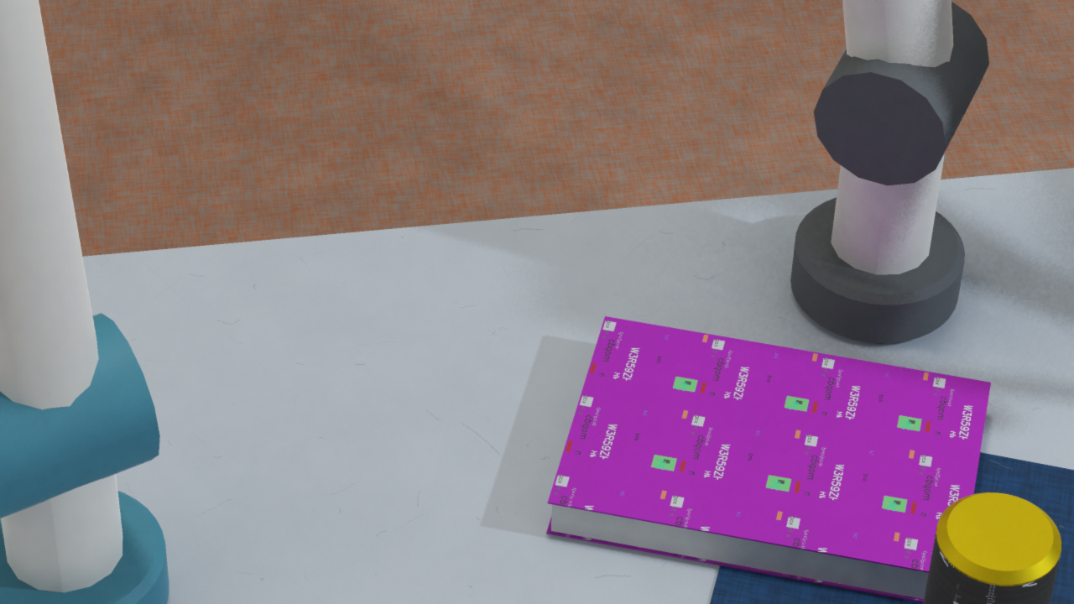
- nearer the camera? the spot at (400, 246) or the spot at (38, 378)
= spot at (38, 378)
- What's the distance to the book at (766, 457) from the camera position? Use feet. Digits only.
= 4.6
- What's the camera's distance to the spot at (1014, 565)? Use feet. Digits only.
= 3.9
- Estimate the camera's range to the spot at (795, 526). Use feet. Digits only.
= 4.5
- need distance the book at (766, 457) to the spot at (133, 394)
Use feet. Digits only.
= 1.1
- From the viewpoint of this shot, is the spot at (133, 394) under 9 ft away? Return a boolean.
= true
